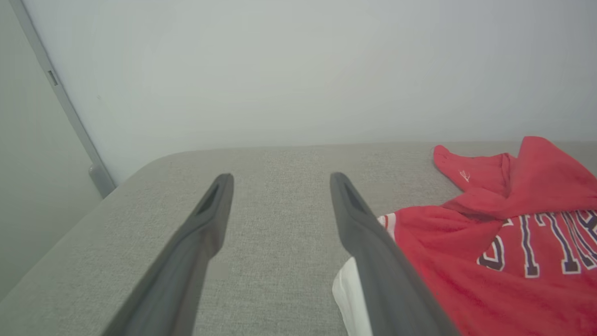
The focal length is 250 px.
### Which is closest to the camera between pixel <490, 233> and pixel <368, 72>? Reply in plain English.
Of pixel <490, 233> and pixel <368, 72>, the one in front from the camera's view is pixel <490, 233>.

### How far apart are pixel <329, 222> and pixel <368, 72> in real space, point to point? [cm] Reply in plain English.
Pixel <329, 222> and pixel <368, 72> are 38.9 centimeters apart.

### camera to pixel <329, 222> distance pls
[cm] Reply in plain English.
The estimated depth of pixel <329, 222> from the camera is 27.8 centimeters.

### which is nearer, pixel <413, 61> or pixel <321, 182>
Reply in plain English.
Comparing pixel <413, 61> with pixel <321, 182>, the nearer to the camera is pixel <321, 182>.

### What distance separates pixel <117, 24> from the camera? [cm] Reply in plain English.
The camera sees pixel <117, 24> at a depth of 51.5 centimeters.

